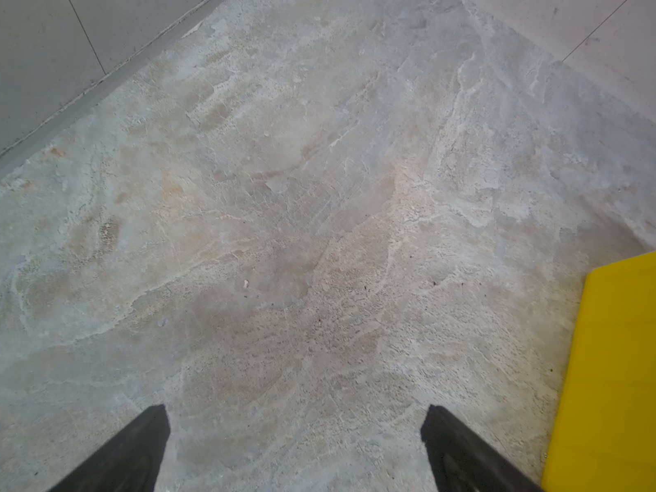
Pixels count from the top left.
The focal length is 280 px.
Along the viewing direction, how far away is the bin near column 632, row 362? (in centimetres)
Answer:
approximately 20.1 centimetres
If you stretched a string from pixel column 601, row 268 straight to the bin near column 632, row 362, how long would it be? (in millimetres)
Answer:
approximately 96 millimetres
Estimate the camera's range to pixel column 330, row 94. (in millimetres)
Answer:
approximately 267 millimetres
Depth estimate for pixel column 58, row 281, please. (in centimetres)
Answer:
approximately 16.6 centimetres
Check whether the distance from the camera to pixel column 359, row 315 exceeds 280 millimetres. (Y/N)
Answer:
N
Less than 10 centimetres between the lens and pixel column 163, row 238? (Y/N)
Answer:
N
